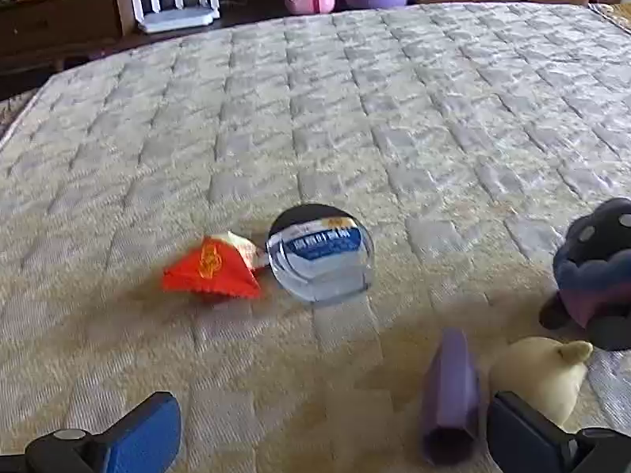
required jaw opening for the purple tube seen at (449, 405) - 0.015 meters
the purple tube seen at (449, 405) overall length - 0.040 meters
